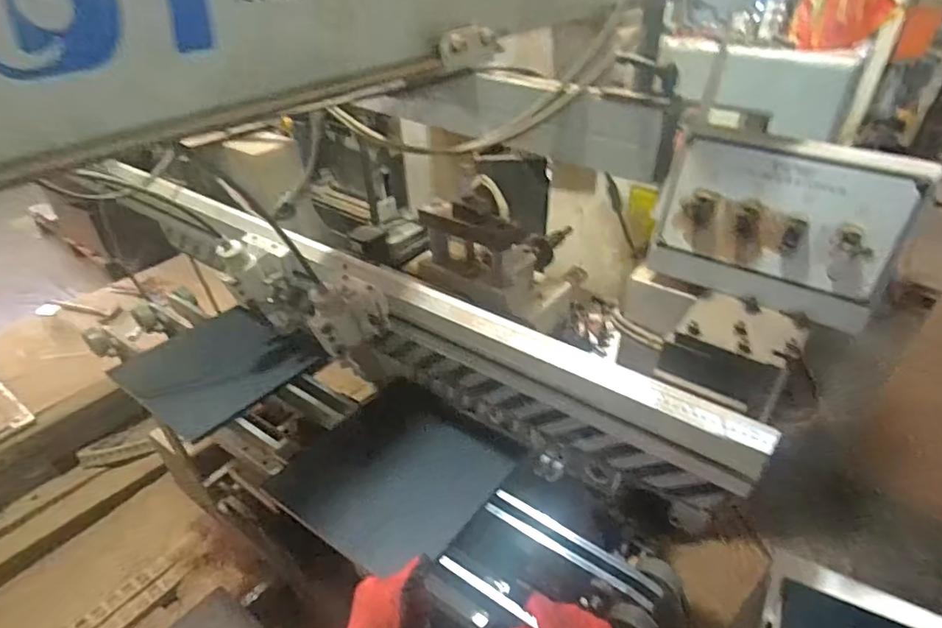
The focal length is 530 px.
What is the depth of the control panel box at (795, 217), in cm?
56.2
